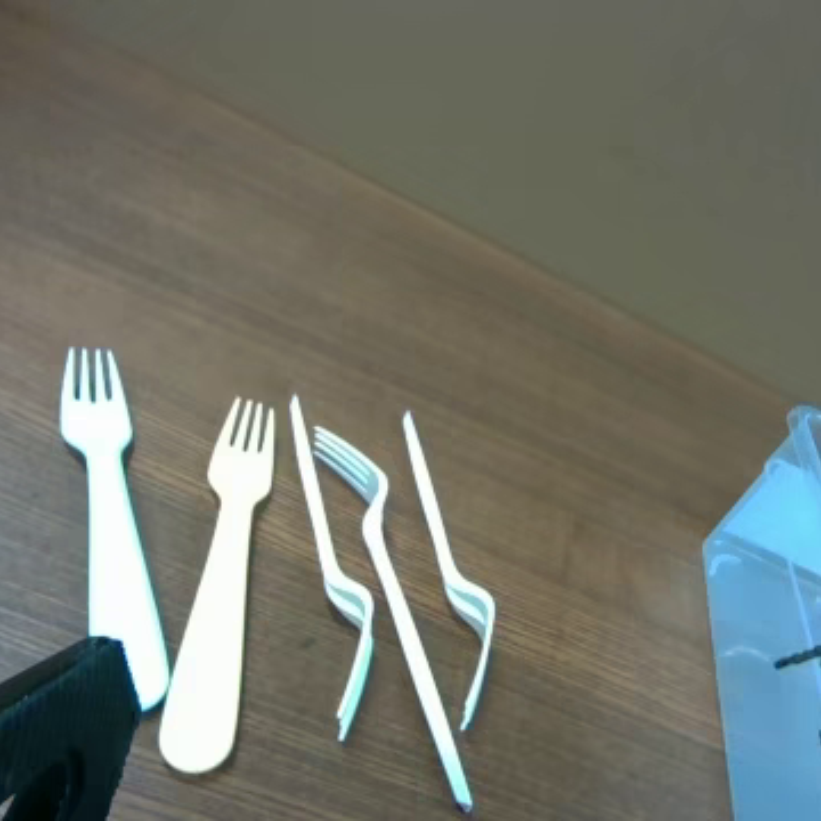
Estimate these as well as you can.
Input: Quick check: fingertips to the white fork at pixel (94, 423), along the approach axis, how far? Answer in a sentence.
Output: The white fork at pixel (94, 423) lies ahead of the gripper tips, along the gripper axis, by 192 mm.
Input: Would the gripper have to move left or right to meet the utensil at pixel (201, 710)? Answer in a sentence.
Output: The lateral correction needed for the utensil at pixel (201, 710) is to the left.
Input: Find the depth of the utensil at pixel (201, 710). Answer in a sentence.
Output: From the viewpoint of this photo, the utensil at pixel (201, 710) is 233 mm away.
Input: Sideways adjustment for the white fork at pixel (94, 423)? Answer in a sentence.
Output: The lateral shift required before the jaws line up with the white fork at pixel (94, 423) is 158 mm left.
Input: How far left or right should I steer the arm to line up with the plastic fork at pixel (338, 454)? Answer in a sentence.
Output: Measured left/right from the fingertips, the plastic fork at pixel (338, 454) sits 71 mm left.
